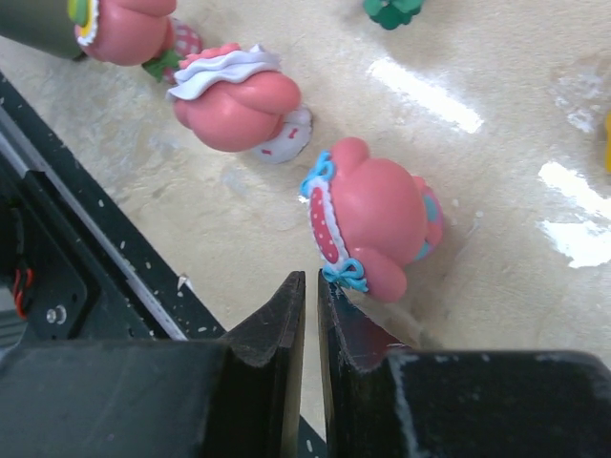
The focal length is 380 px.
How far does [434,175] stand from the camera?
6.17 inches

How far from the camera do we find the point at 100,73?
0.260 meters

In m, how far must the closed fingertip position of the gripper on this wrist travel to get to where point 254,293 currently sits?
0.060

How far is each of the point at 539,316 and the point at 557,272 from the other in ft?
0.058

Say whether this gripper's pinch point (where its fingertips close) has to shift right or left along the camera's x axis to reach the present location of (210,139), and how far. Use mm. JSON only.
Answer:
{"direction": "left", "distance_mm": 40}

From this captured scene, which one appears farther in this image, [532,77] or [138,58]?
[138,58]

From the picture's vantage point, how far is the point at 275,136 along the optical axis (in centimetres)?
17.3

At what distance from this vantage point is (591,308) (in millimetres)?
132

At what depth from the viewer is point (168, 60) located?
206mm

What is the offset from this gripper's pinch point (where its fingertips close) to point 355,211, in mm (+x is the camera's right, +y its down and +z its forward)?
(14, -25, -34)

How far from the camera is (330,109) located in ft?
0.586

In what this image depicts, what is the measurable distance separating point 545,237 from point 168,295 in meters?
0.204

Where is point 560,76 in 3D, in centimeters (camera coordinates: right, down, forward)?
(9.1, -5.8, 13.6)

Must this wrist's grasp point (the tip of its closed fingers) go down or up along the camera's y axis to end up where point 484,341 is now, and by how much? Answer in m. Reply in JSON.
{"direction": "down", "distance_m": 0.024}

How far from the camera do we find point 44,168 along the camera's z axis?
297mm

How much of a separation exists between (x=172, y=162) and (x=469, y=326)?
0.186 meters

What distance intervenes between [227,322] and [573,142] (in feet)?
0.440

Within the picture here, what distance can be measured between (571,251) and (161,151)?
219mm

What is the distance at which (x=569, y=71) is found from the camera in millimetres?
134

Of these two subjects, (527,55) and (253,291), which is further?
(253,291)

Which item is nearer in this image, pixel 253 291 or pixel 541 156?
pixel 541 156

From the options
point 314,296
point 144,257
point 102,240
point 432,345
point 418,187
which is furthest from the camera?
point 102,240

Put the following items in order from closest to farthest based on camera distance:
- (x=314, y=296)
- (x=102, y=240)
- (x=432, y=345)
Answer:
1. (x=432, y=345)
2. (x=314, y=296)
3. (x=102, y=240)

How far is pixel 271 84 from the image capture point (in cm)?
13.9

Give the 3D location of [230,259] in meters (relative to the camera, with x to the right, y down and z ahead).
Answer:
(-0.045, 0.013, 0.207)

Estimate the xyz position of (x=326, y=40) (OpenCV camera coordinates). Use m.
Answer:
(0.006, -0.093, 0.179)

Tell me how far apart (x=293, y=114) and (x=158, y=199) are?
0.369ft
